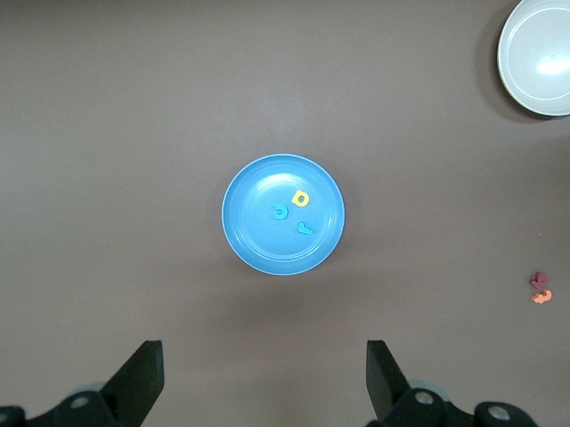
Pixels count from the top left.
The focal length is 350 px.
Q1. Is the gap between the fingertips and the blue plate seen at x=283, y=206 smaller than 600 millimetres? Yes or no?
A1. yes

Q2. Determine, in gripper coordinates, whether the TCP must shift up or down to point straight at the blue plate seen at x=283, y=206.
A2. up

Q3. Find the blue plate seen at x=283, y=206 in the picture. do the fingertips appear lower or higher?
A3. lower

